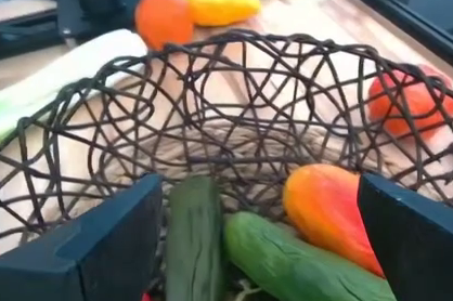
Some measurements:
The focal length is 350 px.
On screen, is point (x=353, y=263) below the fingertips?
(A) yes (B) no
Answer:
A
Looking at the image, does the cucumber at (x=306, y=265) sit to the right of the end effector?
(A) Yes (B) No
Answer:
A
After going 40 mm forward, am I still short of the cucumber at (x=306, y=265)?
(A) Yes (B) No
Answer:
A
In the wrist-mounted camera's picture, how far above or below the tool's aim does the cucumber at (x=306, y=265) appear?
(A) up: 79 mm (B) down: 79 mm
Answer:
B
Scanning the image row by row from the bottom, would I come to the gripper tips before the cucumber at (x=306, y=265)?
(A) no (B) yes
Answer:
A
